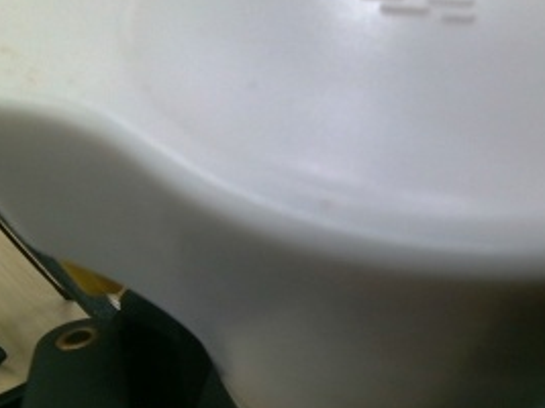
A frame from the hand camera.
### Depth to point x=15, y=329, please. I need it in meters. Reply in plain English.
The camera is 0.411 m from point x=15, y=329.

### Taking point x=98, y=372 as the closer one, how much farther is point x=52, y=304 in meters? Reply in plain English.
By about 0.364 m.

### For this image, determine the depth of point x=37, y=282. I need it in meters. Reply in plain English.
I'd estimate 0.445 m.

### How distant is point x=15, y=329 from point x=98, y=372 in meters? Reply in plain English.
About 0.412 m.

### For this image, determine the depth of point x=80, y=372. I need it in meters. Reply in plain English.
Depth: 0.063 m.

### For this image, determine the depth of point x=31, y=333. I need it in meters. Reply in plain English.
Roughly 0.406 m.

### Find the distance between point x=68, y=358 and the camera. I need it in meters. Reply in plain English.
Depth: 0.065 m.

